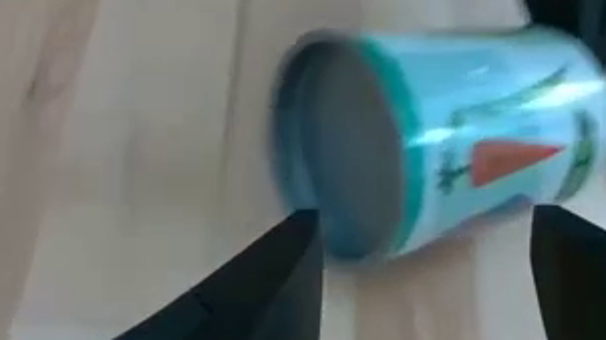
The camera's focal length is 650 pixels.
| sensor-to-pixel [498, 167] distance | 16.7 centimeters. |
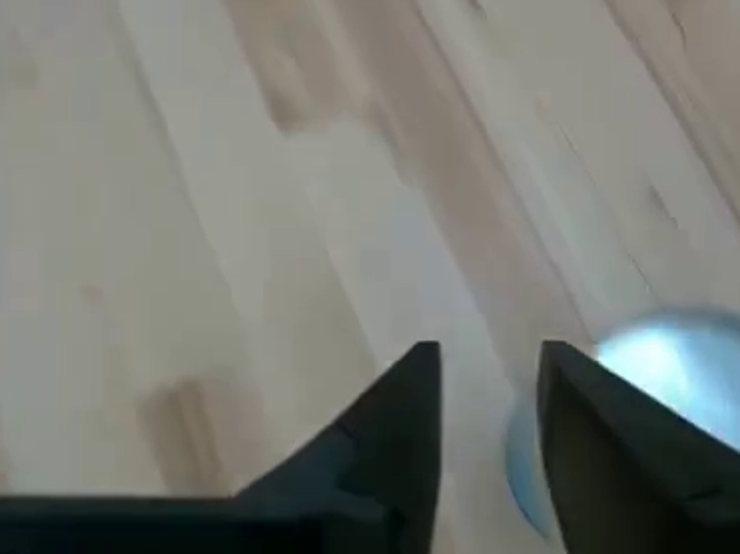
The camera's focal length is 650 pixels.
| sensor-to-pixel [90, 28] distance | 32.2 centimeters. |
